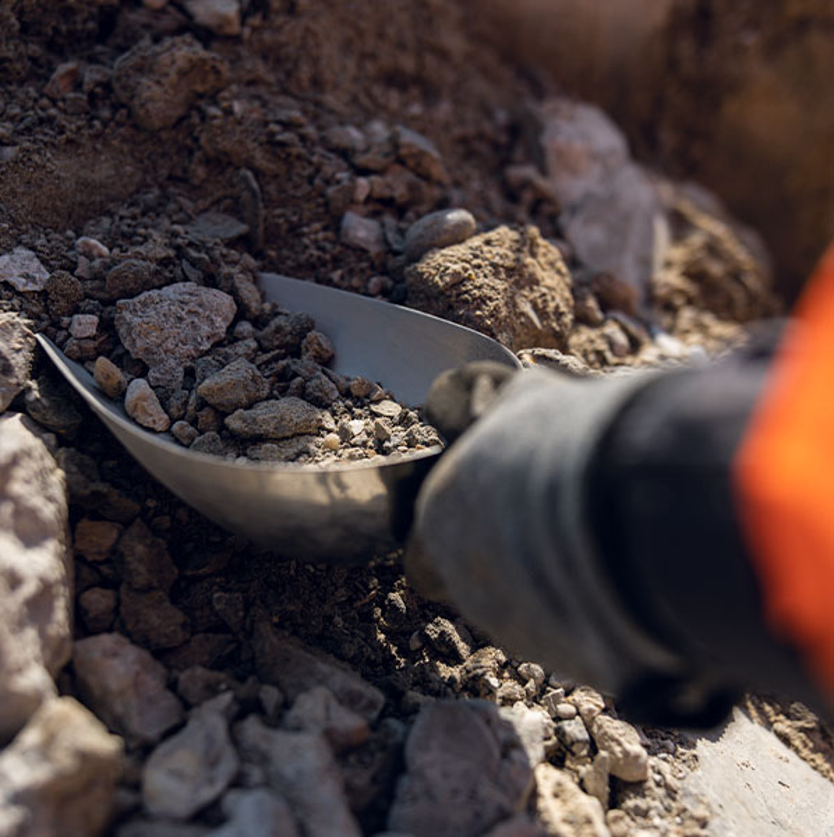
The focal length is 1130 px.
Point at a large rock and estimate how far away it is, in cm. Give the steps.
Location: (601, 193)
Edges: (555, 99), (645, 299)
Apparent span = √((645 - 555)² + (299 - 99)²) = 219 px
Real span ≈ 12.2 cm
Distance = focal length × real span / apparent span = 1130 × 12.2 / 219 = 62.9 cm
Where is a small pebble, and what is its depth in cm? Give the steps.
Location: (145, 406)
Edges: (130, 382), (162, 430)
Apparent span = √((162 - 130)² + (430 - 382)²) = 58 px
Real span ≈ 2.2 cm
Distance = focal length × real span / apparent span = 1130 × 2.2 / 58 = 42.9 cm
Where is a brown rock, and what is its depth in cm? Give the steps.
Location: (498, 288)
Edges: (406, 269), (572, 302)
Apparent span = √((572 - 406)² + (302 - 269)²) = 169 px
Real span ≈ 7.4 cm
Distance = focal length × real span / apparent span = 1130 × 7.4 / 169 = 49.5 cm
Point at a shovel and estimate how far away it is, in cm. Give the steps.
Location: (314, 491)
Edges: (176, 491), (506, 349)
Apparent span = √((506 - 176)² + (491 - 349)²) = 359 px
Real span ≈ 12.5 cm
Distance = focal length × real span / apparent span = 1130 × 12.5 / 359 = 39.3 cm
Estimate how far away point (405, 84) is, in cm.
59.6
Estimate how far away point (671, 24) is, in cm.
69.4
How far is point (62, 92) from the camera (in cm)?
48.9
